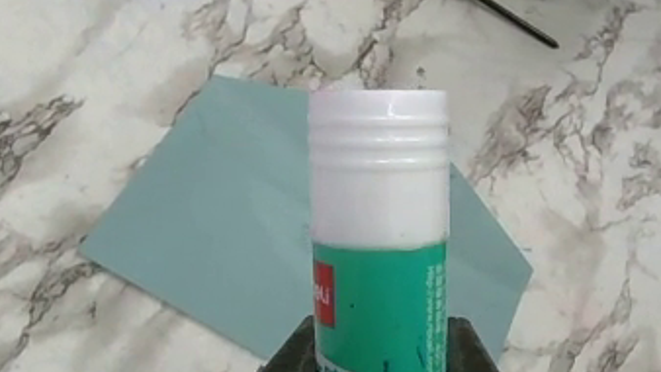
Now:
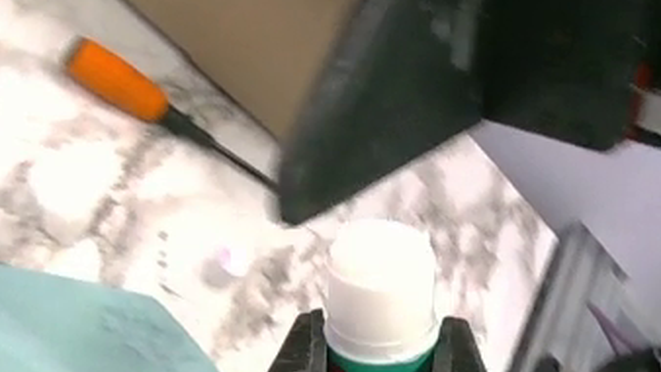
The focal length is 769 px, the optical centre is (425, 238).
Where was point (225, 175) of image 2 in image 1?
[479, 18]
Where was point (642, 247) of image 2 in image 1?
out of view
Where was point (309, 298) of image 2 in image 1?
[566, 136]
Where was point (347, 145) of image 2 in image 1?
moved
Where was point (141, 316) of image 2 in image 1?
hidden
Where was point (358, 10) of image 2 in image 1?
moved
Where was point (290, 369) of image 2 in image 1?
on the gripper
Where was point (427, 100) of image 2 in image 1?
moved
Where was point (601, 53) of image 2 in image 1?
out of view
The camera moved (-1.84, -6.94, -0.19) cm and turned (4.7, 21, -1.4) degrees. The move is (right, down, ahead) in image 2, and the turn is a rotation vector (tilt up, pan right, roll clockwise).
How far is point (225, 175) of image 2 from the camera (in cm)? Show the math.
Same point in image 1: (479, 18)
Lens distortion: small
Without the rotation = (479, 18) rotated by (-4.7, -21, 1.4) degrees = (197, 76)
Parallax in y = 76 − 175 = -99 px
Pixels from centre = 76 − 238 = -162 px
Depth = (focal length × move down − pixels from centre × move ahead) / parallax = (769 × (-6.94) − (-162) × (-0.19)) / (-99) = (-5336.86 − 30.78) / (-99) = -5367.64 / (-99) = 54.2 cm
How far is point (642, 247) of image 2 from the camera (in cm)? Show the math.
Same point in image 1: out of view, so can't triangulate
Depth ≈ 85.1 cm
